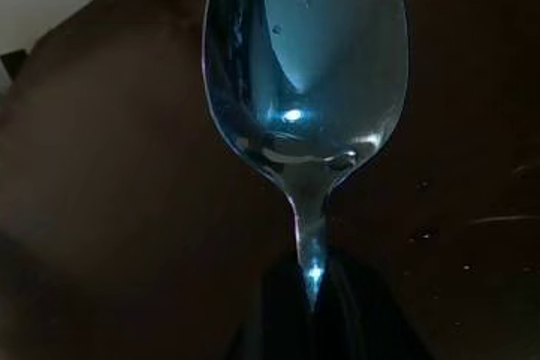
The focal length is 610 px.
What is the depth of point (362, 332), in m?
0.080
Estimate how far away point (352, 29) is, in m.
0.123
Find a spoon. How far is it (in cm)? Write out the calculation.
Location: (305, 23)
Edges: (202, 59), (407, 59)
Size in the image = 407 − 202 = 205 px
Physical size ≈ 4.3 cm
Depth = focal length × physical size ÷ size in the image = 610 × 4.3 ÷ 205 = 12.8 cm
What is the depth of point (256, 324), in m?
0.086
